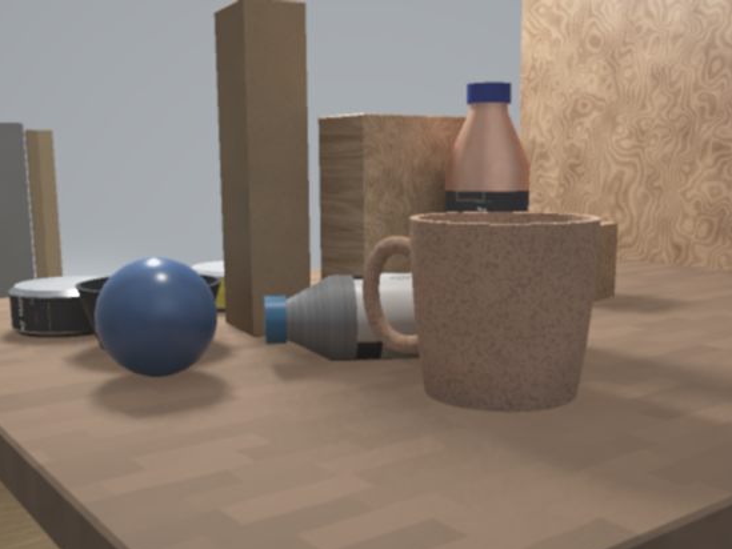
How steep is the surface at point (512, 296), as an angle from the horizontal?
86 deg
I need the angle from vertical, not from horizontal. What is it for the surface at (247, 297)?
0 deg
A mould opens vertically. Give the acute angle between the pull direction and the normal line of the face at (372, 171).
90 deg
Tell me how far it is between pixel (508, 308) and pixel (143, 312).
20 centimetres
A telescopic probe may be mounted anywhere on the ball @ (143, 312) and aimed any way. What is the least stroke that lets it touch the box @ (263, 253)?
8 centimetres
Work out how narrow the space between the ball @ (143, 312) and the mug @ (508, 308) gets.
9 centimetres
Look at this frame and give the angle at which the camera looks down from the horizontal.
8 deg
